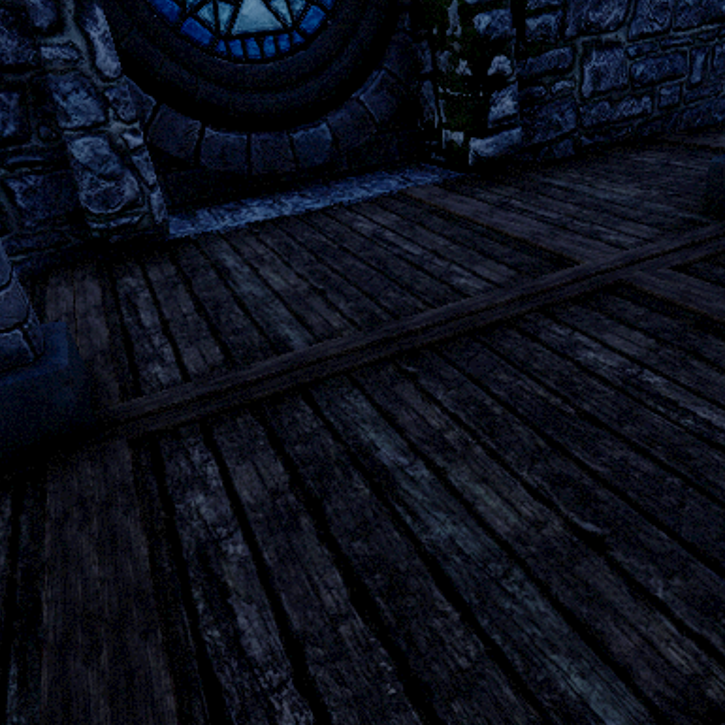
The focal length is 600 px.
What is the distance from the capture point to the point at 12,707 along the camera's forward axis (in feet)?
5.22

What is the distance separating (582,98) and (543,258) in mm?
3282

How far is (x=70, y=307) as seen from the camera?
411 centimetres

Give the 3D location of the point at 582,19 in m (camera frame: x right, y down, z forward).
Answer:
(2.14, -3.27, 5.90)

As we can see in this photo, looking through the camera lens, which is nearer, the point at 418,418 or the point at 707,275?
the point at 418,418

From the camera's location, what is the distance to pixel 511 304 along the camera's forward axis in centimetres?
328

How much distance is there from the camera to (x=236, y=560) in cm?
193

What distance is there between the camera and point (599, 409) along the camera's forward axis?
235cm

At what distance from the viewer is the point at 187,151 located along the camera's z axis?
19.3 ft

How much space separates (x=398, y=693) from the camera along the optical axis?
143 cm

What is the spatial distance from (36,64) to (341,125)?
106 inches

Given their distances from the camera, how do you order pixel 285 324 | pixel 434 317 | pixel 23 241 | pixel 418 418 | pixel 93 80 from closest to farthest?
pixel 418 418, pixel 434 317, pixel 285 324, pixel 93 80, pixel 23 241

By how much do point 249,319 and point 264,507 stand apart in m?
1.71

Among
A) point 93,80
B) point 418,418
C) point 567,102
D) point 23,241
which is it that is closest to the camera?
point 418,418

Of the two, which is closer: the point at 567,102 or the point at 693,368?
the point at 693,368

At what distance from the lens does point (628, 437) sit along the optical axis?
2172mm

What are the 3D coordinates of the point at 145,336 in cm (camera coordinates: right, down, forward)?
(-122, -13, 362)

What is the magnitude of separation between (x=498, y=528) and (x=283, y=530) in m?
0.72

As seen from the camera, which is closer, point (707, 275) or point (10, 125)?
point (707, 275)

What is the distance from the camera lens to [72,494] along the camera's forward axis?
233 cm

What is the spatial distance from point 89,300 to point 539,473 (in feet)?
10.8

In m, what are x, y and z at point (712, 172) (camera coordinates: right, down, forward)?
(2.45, -1.32, 4.10)

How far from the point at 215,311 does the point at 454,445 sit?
6.75 feet
